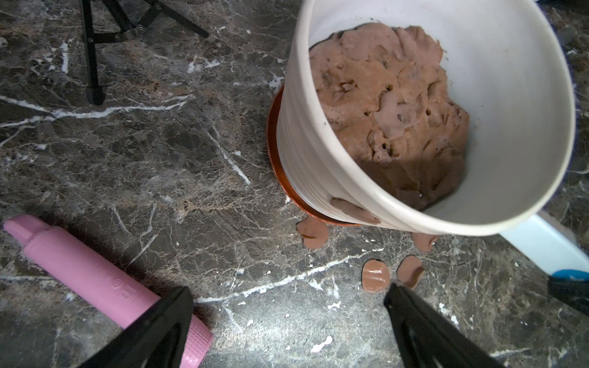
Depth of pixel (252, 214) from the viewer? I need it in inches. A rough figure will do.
10 in

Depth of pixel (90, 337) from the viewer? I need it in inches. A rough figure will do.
9 in

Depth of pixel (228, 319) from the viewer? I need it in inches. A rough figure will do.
10 in

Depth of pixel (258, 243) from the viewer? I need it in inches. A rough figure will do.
10 in

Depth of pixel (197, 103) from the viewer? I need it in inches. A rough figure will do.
11 in

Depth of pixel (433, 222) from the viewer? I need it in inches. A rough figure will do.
4 in

